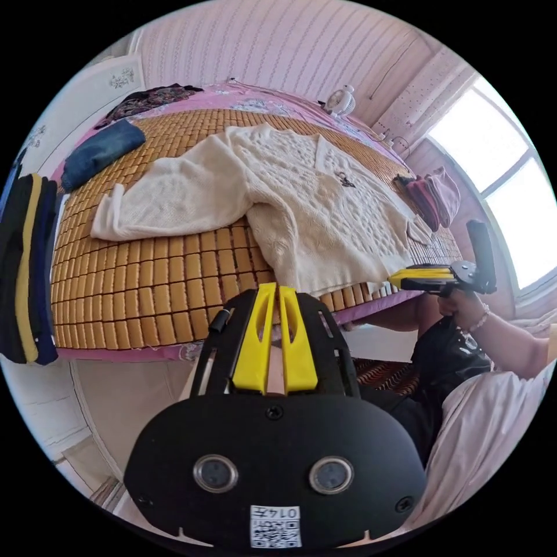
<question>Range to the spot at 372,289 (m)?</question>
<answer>0.336m</answer>
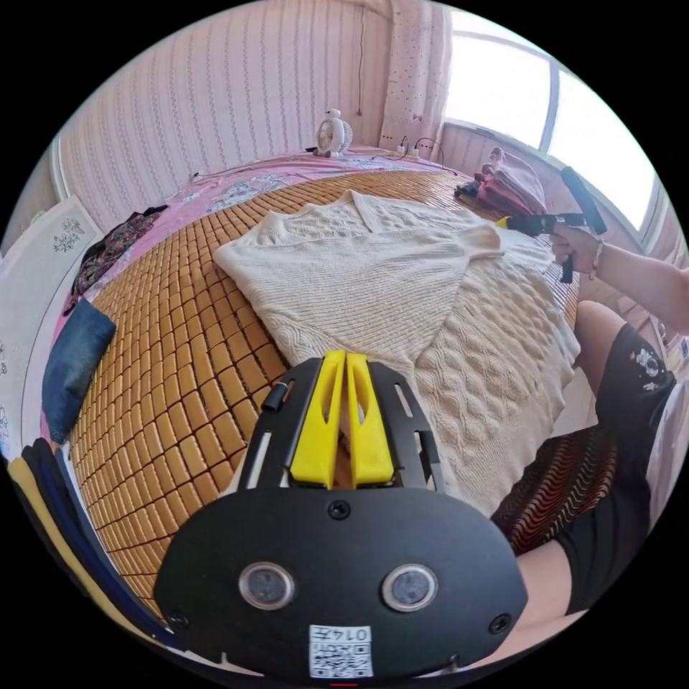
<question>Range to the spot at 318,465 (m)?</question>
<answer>0.063m</answer>
